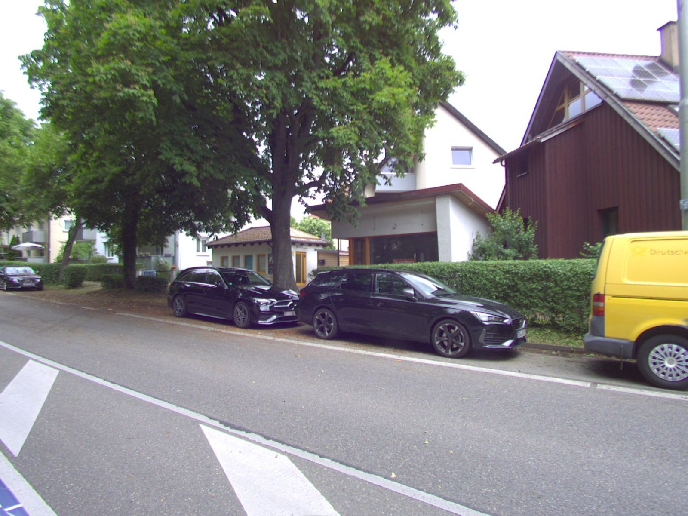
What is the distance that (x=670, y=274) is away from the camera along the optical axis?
558 cm

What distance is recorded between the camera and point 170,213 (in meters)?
19.7

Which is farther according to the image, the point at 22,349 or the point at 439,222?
the point at 439,222

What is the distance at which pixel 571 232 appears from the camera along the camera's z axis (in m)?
15.3

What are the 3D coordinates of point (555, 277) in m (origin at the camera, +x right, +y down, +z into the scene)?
(4.12, 0.37, 8.66)

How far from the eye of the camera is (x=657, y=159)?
1265 centimetres

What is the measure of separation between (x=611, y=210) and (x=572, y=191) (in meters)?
1.36

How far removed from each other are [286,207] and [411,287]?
584 cm

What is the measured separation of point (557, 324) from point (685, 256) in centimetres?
360

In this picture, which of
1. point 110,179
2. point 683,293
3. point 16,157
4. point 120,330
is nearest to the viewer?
point 683,293

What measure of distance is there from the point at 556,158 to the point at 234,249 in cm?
1840

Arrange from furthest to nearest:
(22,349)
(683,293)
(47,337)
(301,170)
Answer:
1. (301,170)
2. (47,337)
3. (22,349)
4. (683,293)

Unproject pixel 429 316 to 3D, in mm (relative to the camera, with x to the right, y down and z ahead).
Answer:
(1439, 970, 7374)

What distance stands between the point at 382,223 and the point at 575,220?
6768 millimetres

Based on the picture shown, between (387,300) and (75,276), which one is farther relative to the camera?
(75,276)

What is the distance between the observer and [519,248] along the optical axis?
15038 mm

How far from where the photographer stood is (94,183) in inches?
636

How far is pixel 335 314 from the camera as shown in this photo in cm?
867

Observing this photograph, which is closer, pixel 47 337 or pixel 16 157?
pixel 47 337

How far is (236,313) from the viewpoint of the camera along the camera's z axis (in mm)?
10159

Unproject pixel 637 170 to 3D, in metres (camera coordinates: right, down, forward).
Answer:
(8.69, -2.52, 13.30)

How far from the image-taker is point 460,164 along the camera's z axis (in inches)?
1224

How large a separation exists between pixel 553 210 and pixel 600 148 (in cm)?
238
